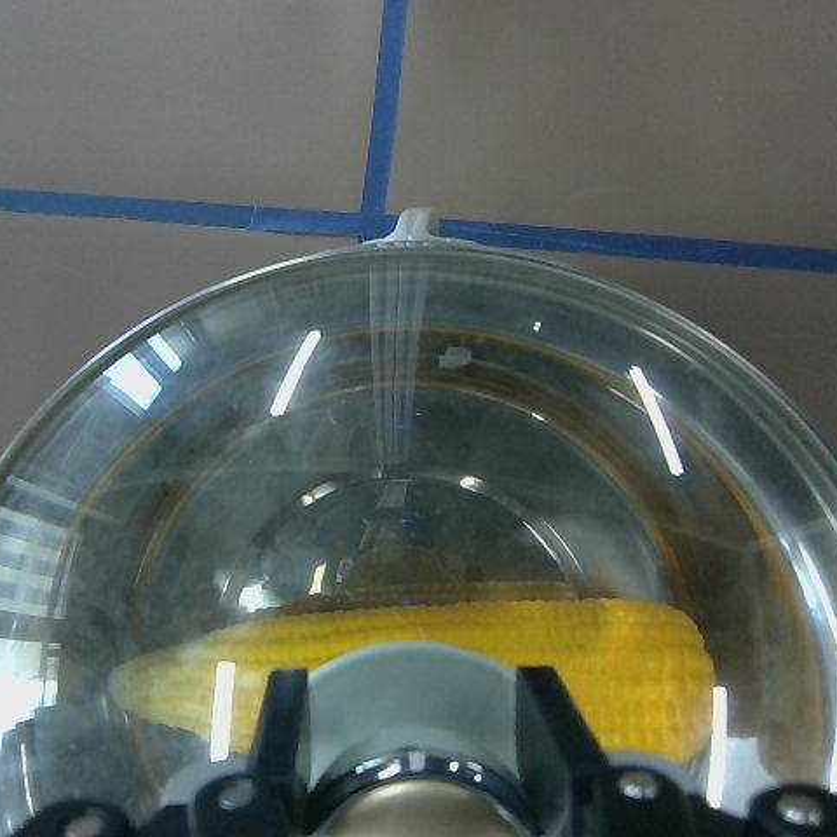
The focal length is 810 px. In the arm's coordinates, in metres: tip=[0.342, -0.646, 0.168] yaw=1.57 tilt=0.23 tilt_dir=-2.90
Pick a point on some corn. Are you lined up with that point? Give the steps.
Corn: pixel (632, 661)
Spot straight below the gripper: (412, 715)
Gap right in the picture: about 0.062 m
Gap up in the picture: about -0.002 m
Picture right, in the arm's axes = (cos(yaw), sin(yaw)) = (cos(1.57), sin(1.57)) = (0.001, 1.000)
Picture up, in the arm's axes = (-sin(yaw), cos(yaw)) = (-1.000, 0.001)
Move = gap right * picture right + gap up * picture up = 0.062 * (0.001, 1.000) + (-0.002) * (-1.000, 0.001) = (0.002, 0.062) m
Target = tip + move = (0.342, -0.646) + (0.002, 0.062) = (0.344, -0.584) m
Distance to move = sqrt(0.002^2 + 0.062^2) = 0.062 m
Lined up (within 0.02 m)? 0.062 >= 0.02, so no
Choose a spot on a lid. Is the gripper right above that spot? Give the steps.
Lid: pixel (414, 436)
Spot straight below the gripper: (412, 715)
Gap right in the picture: about 0.004 m
Gap up in the picture: about 0.066 m
Picture right, in the arm's axes = (cos(yaw), sin(yaw)) = (cos(1.57), sin(1.57)) = (0.001, 1.000)
Picture up, in the arm's axes = (-sin(yaw), cos(yaw)) = (-1.000, 0.001)
Move = gap right * picture right + gap up * picture up = 0.004 * (0.001, 1.000) + 0.066 * (-1.000, 0.001) = (-0.066, 0.004) m
Target = tip + move = (0.342, -0.646) + (-0.066, 0.004) = (0.276, -0.642) m
Distance to move = sqrt((-0.066)^2 + 0.004^2) = 0.066 m
Lined up (within 0.02 m)? 0.066 >= 0.02, so no
